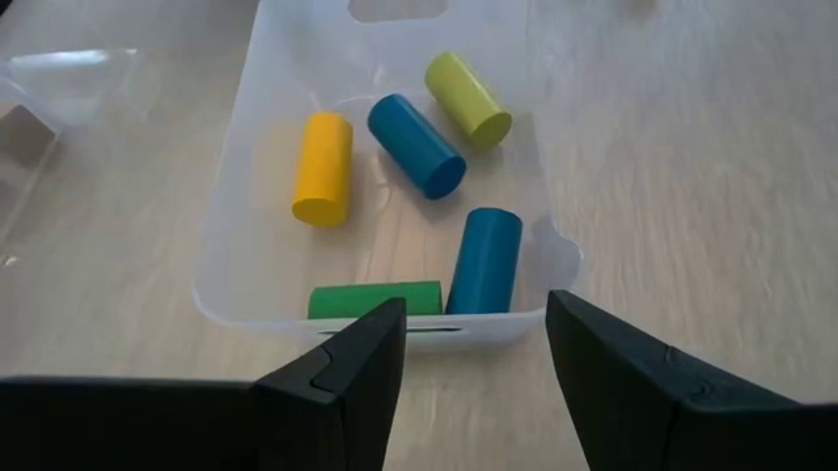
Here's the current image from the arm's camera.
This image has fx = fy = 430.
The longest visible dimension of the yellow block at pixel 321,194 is 7 cm.
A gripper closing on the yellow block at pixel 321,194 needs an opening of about 3 cm.
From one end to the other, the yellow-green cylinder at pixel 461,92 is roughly 6 cm.
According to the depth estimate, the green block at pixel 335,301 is 19 cm from the camera.
